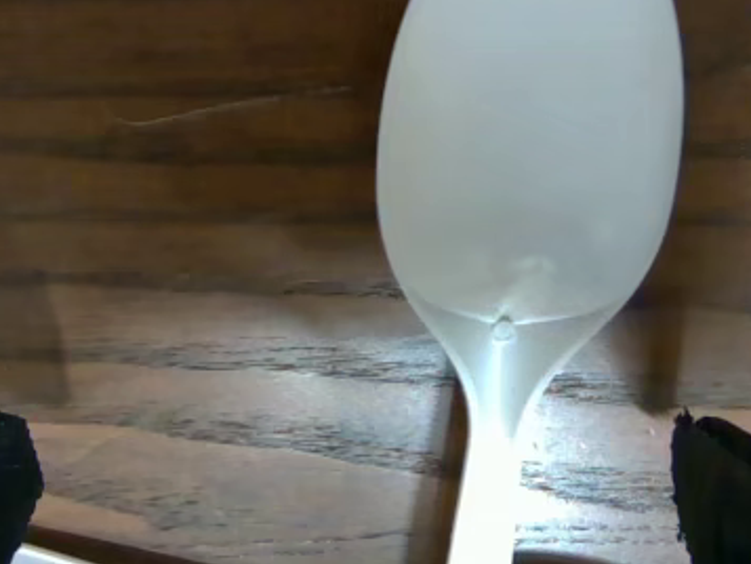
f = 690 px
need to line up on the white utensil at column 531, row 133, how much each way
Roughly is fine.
24mm to the right and 43mm up in the gripper's own frame.
